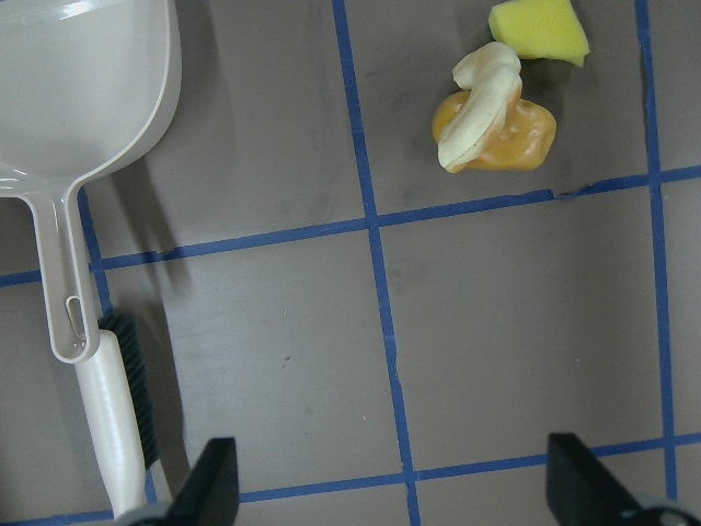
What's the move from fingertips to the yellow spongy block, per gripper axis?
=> right 4.9 inches, up 8.2 inches, forward 9.5 inches
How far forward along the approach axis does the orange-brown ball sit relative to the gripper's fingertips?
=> 8.8 inches
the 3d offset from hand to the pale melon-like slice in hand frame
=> right 2.9 inches, up 6.0 inches, forward 7.6 inches
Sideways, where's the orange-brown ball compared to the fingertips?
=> right 4.0 inches
